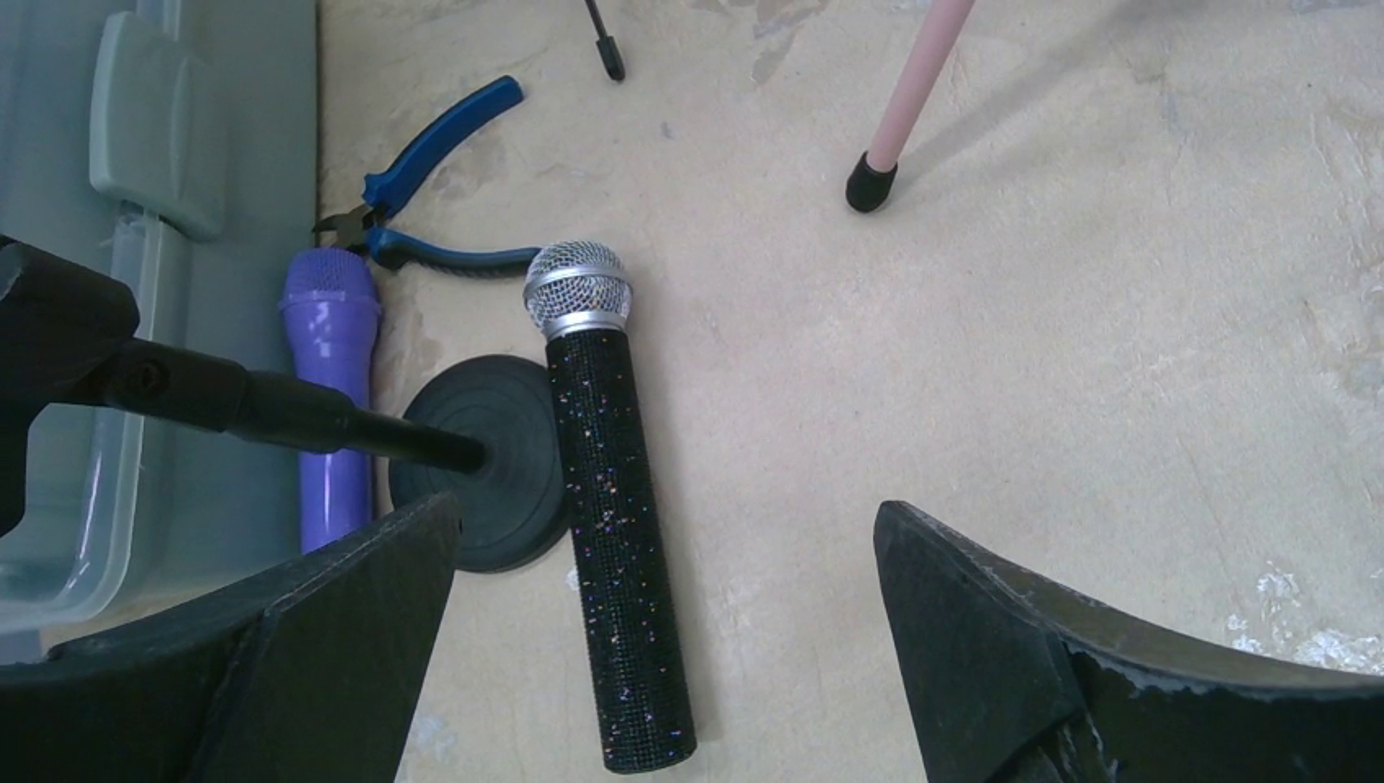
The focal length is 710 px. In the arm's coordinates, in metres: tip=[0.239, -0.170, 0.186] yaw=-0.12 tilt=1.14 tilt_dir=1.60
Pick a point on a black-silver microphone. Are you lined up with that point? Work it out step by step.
Black-silver microphone: pixel (612, 506)
Going straight down, the gripper lands at: (800, 555)
Gap right in the picture ≈ -0.074 m
Gap up in the picture ≈ 0.018 m
Picture right, in the arm's axes = (cos(yaw), sin(yaw)) = (cos(-0.12), sin(-0.12)) = (0.993, -0.120)
Picture up, in the arm's axes = (-sin(yaw), cos(yaw)) = (0.120, 0.993)
Move = gap right × picture right + gap up × picture up = -0.074 × (0.993, -0.120) + 0.018 × (0.120, 0.993) = (-0.071, 0.027) m
New position = tip + move = (0.239, -0.170) + (-0.071, 0.027) = (0.168, -0.143) m
Length of the move = √((-0.071)² + 0.027²) = 0.076 m
Lined up (within 0.02 m)? 0.076 ≥ 0.02, so no
